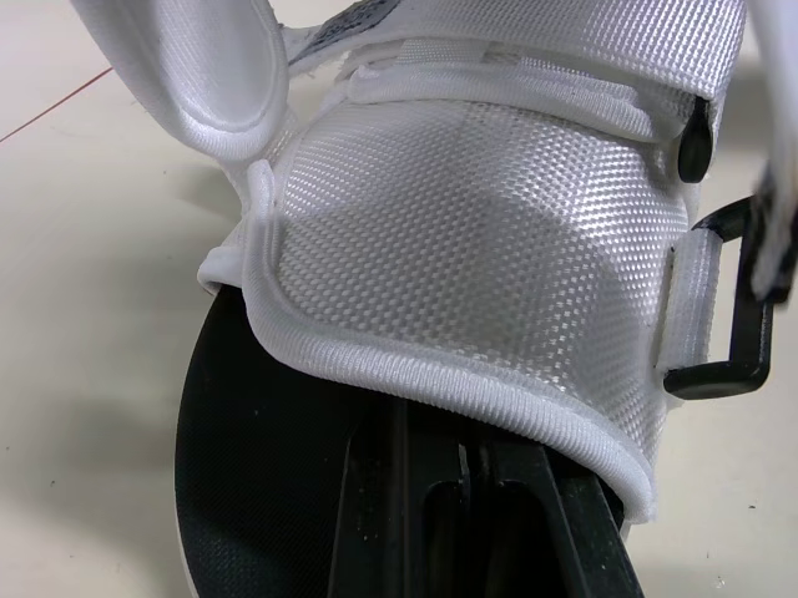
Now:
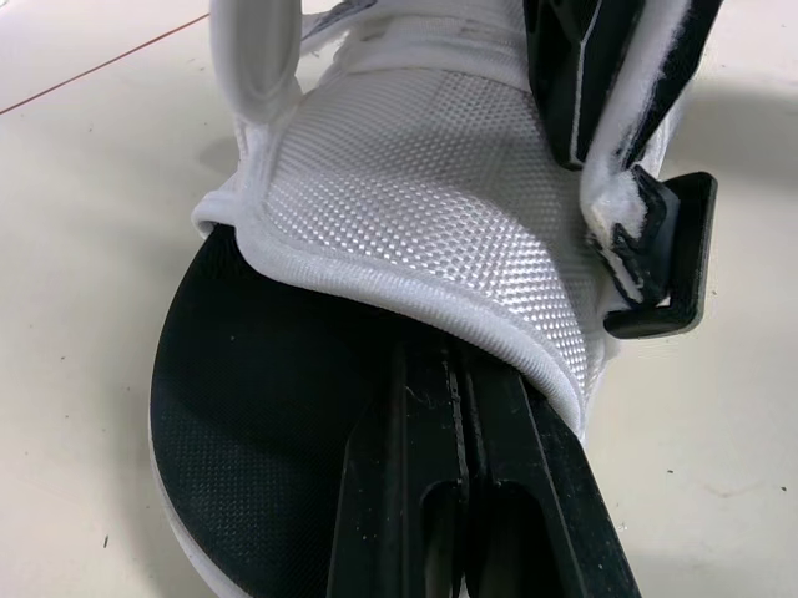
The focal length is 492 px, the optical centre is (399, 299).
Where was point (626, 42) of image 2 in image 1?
moved
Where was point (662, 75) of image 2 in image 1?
moved
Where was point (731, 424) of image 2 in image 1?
out of view
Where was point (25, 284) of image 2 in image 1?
[16, 384]
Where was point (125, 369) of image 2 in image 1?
[149, 472]
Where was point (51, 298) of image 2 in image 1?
[49, 397]
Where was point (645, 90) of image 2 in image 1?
moved
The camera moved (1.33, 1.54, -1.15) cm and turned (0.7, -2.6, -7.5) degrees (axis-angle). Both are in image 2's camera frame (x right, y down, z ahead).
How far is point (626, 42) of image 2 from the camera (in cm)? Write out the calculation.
In image 1: it moved, so can't triangulate
Depth by eye ≈ 7.0 cm
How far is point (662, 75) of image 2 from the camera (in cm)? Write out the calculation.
In image 1: it moved, so can't triangulate
Depth by eye ≈ 6.8 cm
